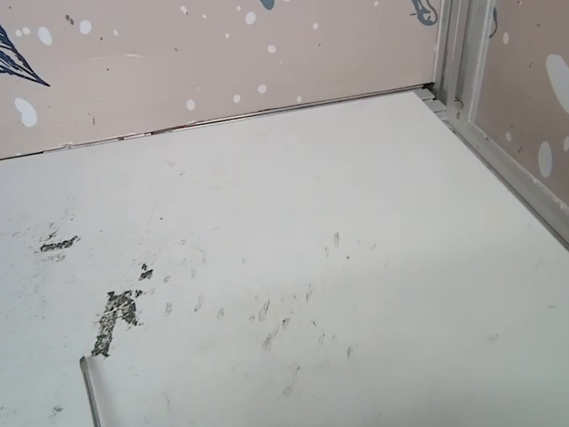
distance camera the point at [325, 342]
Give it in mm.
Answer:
Close to 240mm.
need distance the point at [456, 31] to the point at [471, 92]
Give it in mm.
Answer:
I'd say 63mm.
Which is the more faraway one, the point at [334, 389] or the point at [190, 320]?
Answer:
The point at [190, 320] is further away.
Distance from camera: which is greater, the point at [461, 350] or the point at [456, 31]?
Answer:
Probably the point at [456, 31].
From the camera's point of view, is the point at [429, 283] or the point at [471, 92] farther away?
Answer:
The point at [471, 92] is farther.
